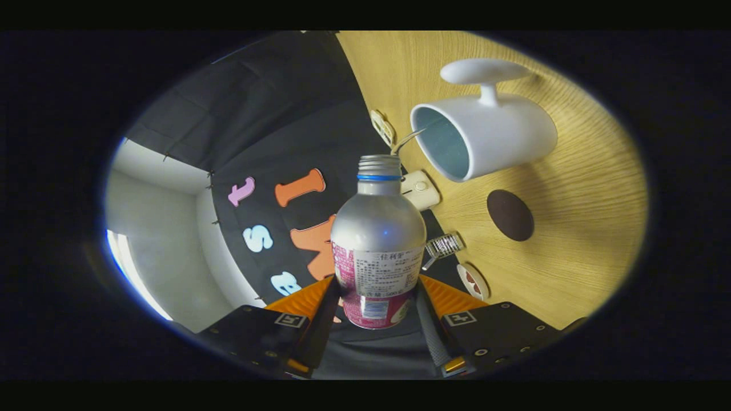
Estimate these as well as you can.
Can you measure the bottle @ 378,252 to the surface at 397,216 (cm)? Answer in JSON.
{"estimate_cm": 2.4}
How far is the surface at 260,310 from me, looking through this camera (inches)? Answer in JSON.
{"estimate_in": 2.8}
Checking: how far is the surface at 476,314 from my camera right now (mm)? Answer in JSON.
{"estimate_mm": 66}
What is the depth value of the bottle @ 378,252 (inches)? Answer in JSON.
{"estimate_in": 3.8}
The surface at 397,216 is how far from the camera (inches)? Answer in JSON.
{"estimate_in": 4.0}
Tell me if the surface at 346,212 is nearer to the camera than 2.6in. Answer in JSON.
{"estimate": false}
